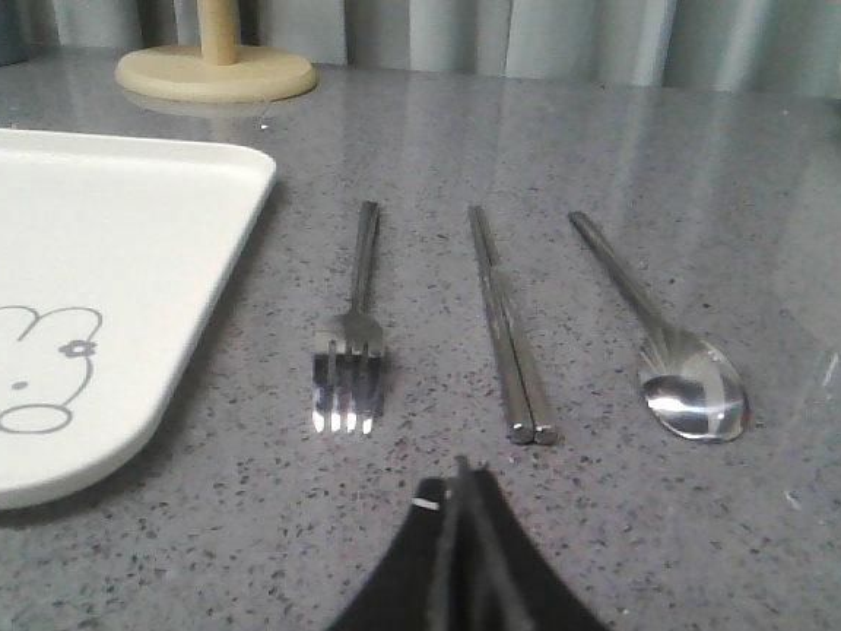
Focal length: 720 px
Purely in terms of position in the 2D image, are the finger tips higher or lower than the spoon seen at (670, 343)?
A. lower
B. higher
A
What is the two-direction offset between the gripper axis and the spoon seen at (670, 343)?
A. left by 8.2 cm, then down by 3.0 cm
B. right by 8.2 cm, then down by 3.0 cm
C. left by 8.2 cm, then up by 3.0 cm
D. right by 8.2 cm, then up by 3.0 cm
B
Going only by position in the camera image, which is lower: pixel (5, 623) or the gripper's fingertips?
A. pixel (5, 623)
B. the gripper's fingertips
A
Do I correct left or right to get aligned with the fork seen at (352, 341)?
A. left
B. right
A
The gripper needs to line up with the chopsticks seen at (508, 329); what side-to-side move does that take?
right by 2.0 cm
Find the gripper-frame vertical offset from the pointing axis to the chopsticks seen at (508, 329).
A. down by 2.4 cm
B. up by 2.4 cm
A
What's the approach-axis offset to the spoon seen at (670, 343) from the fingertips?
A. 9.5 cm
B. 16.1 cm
B
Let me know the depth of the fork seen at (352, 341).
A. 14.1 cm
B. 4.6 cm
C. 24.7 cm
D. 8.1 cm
C
